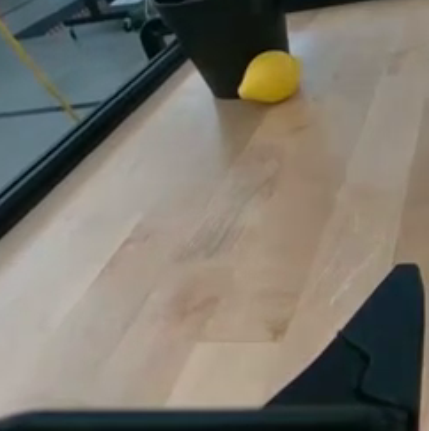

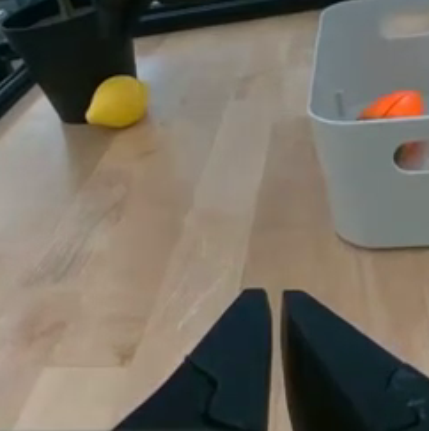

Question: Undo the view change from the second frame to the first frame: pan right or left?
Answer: right

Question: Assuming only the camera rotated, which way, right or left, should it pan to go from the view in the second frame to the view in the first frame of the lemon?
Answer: left

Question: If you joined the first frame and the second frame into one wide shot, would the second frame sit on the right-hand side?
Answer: yes

